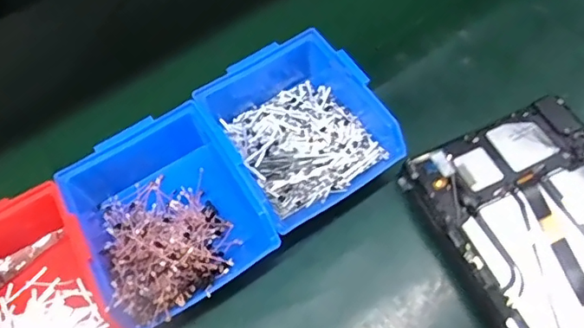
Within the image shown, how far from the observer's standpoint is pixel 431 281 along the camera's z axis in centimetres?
41.2

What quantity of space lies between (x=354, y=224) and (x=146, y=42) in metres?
0.354

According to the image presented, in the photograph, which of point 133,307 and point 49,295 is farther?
point 49,295

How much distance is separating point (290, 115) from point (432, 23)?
0.183 metres

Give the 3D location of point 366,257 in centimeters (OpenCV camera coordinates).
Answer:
(6.1, 7.5, 42.9)

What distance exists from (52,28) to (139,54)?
10.3 cm

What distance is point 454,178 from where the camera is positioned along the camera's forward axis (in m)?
0.408

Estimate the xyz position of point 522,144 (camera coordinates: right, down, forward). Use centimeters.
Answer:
(19.0, -1.7, 42.3)

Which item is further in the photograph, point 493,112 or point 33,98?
point 33,98

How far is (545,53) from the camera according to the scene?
51.4 cm

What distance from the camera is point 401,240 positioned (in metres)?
0.441

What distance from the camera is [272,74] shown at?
47.9 centimetres

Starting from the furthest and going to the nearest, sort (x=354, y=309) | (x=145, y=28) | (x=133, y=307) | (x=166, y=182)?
(x=145, y=28)
(x=166, y=182)
(x=354, y=309)
(x=133, y=307)

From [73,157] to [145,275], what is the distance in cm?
33.3

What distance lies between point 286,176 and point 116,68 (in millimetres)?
322

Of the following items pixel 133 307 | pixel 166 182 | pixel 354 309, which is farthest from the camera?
pixel 166 182

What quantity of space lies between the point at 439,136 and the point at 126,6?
393 millimetres

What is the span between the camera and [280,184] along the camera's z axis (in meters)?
0.430

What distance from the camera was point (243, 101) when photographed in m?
0.474

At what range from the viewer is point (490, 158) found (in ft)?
1.366

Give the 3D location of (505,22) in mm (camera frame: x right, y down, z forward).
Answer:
(218, -145, 515)

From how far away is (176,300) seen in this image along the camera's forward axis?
0.372m

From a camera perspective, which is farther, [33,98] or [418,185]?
[33,98]
